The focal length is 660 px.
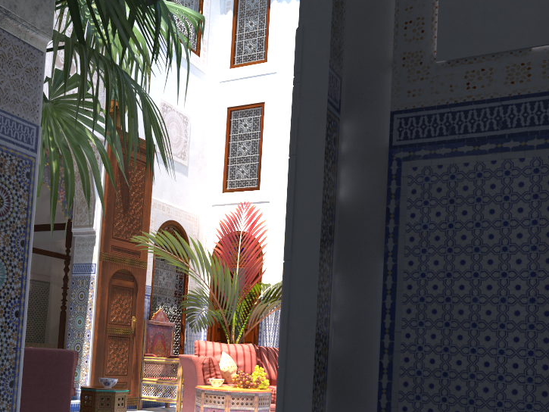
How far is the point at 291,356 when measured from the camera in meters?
1.37

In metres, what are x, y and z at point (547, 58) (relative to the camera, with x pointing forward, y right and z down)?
(1.57, 0.61, -0.32)

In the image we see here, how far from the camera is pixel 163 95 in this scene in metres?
6.88

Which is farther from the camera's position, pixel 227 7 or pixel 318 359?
pixel 227 7

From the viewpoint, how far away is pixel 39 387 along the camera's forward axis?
3.20 meters

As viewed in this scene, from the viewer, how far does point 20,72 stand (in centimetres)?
223

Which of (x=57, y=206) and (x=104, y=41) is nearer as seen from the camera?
(x=104, y=41)

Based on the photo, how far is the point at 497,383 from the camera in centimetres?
144

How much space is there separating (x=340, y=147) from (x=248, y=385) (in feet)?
11.2

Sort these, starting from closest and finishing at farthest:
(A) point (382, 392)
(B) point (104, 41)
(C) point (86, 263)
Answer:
1. (A) point (382, 392)
2. (B) point (104, 41)
3. (C) point (86, 263)

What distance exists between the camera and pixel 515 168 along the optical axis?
154cm

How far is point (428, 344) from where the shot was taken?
5.03 feet

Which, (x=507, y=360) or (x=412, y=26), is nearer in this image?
(x=507, y=360)

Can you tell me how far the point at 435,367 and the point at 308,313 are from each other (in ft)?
1.19

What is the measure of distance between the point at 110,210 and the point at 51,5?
3.69 meters

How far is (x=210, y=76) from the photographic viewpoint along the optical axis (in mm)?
7715

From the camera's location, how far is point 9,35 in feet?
7.24

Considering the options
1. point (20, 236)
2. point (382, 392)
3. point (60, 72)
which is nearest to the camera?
point (382, 392)

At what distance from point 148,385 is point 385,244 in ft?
16.0

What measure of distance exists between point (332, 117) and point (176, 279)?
18.3ft

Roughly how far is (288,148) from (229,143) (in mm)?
762

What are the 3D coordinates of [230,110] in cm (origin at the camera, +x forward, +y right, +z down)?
(766, -49, -105)

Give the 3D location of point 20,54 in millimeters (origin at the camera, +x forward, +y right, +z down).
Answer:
(2242, -827, -485)
